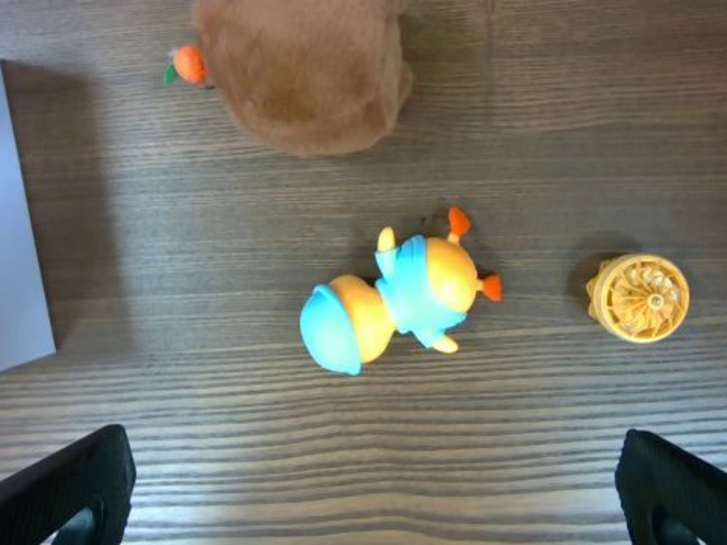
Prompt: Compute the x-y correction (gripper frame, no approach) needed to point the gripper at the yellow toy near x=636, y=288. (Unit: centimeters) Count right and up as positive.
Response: (14.5, -5.2)

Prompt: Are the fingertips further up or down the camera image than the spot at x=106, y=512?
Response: up

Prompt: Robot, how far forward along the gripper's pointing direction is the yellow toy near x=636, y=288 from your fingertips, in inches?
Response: 6.9

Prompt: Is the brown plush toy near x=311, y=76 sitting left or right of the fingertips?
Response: left

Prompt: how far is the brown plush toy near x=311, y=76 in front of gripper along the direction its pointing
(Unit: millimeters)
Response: 159

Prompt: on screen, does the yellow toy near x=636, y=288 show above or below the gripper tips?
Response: above

